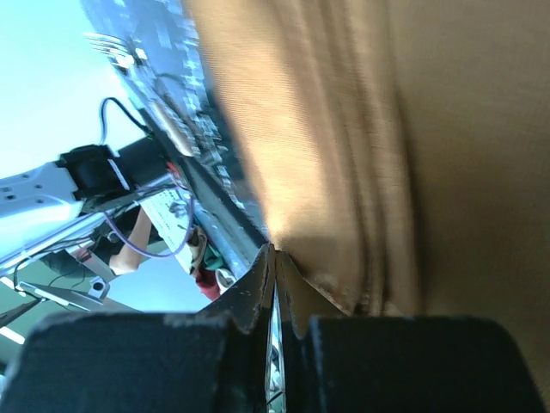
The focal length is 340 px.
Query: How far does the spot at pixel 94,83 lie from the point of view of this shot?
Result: 67.7 centimeters
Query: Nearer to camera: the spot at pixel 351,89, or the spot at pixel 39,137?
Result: the spot at pixel 351,89
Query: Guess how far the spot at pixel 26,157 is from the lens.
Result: 68.5 centimeters
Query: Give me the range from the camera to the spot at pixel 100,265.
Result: 91.2 centimeters
